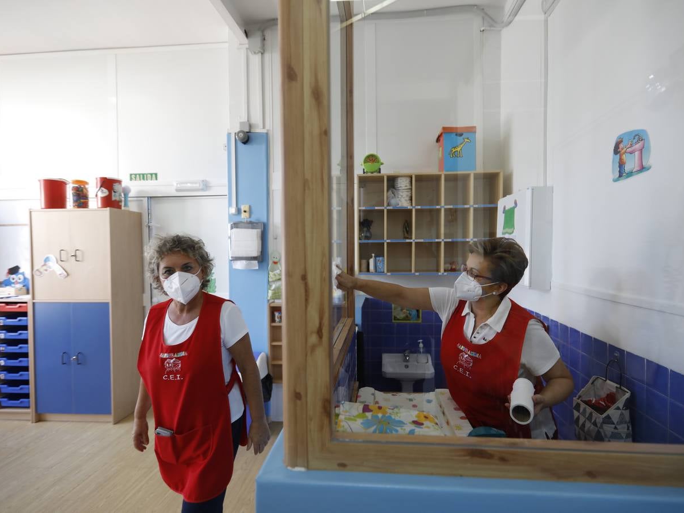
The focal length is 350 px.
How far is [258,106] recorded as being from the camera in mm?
3237

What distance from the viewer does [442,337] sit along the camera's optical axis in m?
1.38

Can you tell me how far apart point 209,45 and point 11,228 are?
9.09 feet

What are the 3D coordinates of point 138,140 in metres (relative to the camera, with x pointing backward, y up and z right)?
(-3.55, 1.14, -2.00)

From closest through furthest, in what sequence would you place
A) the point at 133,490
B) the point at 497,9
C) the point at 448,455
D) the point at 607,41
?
the point at 448,455 < the point at 607,41 < the point at 497,9 < the point at 133,490

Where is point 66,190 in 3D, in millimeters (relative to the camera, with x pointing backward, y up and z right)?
(-3365, 614, -2549)

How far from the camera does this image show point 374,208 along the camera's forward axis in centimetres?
175

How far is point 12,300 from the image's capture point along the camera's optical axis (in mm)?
3278

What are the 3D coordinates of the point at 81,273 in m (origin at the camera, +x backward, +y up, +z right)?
(-3.17, -0.15, -2.28)

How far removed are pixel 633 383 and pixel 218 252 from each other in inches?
130

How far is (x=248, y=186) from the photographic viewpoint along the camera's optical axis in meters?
3.22

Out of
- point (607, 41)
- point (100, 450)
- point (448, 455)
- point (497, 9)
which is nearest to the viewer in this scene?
point (448, 455)

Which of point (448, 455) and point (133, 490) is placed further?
point (133, 490)

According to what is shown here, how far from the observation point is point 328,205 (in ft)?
2.50

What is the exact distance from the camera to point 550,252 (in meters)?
1.62

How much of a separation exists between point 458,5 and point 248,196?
85.9 inches

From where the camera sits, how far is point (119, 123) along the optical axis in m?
3.58

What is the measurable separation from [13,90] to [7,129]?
0.40 m

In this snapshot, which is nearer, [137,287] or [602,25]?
[602,25]

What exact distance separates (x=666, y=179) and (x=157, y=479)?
10.1ft

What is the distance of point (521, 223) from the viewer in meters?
1.57

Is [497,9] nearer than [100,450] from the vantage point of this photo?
Yes

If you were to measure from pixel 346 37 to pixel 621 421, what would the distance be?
1.69 metres
